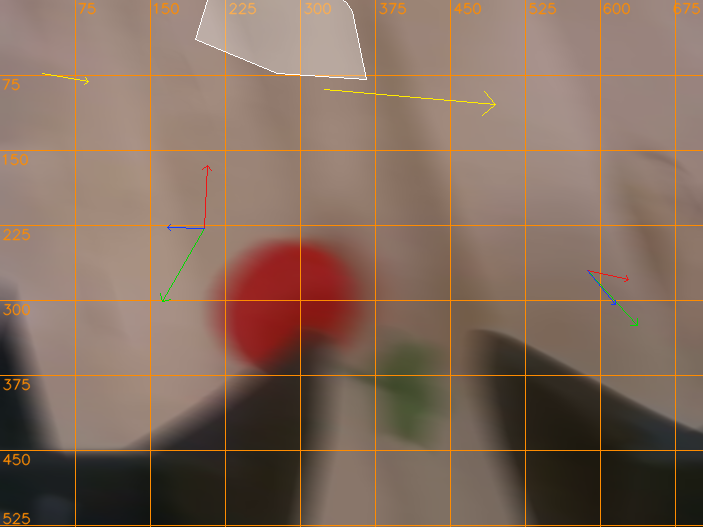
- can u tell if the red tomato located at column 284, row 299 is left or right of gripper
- left
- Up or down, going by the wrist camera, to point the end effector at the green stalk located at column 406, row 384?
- down
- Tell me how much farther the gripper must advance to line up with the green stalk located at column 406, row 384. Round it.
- 1 inch
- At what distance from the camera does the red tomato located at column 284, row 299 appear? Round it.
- 5 inches
